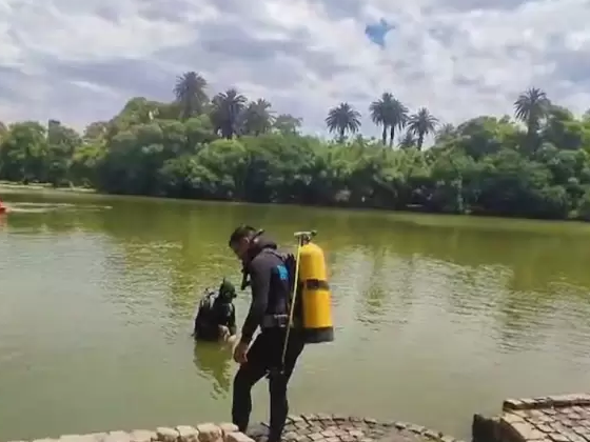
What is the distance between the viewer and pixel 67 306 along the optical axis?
42.5ft

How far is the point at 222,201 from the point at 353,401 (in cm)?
5306

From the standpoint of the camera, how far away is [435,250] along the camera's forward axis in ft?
90.0

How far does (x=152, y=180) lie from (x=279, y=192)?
1260 centimetres

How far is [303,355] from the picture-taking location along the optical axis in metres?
10.2

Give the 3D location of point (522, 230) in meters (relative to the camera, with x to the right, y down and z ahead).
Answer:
(12.61, 0.56, 40.65)

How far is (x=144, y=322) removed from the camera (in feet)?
39.0

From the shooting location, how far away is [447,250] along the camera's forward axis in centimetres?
2764

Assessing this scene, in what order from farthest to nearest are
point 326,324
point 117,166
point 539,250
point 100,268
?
point 117,166 → point 539,250 → point 100,268 → point 326,324

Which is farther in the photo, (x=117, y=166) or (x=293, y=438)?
(x=117, y=166)

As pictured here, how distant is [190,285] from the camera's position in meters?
15.7

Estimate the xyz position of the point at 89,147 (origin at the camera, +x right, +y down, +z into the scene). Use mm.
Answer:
(-22744, -8091, 77479)

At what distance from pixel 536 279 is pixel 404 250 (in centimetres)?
673

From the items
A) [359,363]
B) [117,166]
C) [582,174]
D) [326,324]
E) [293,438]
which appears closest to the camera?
[326,324]

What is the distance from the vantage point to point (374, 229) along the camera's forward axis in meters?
36.5

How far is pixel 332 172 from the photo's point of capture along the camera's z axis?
61923 mm

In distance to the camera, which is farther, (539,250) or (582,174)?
(582,174)

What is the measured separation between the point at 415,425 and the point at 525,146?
199 ft

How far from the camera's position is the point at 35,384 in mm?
8333

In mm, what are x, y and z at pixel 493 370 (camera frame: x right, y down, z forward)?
(2835, 2153, 10405)

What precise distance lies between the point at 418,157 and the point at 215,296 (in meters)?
55.4

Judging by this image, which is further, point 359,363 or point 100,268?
point 100,268

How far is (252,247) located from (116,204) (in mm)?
44496
